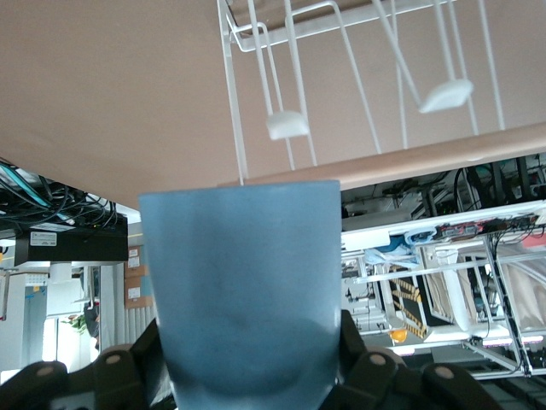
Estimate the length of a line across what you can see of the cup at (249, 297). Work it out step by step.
True span ≈ 6.4 cm
Edges: (156, 302), (340, 294)
Span in pixels = sqrt((340 - 156)^2 + (302 - 294)^2) = 184 px
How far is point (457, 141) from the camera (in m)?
0.190
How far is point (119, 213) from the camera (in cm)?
85.6
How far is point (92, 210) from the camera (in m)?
0.716
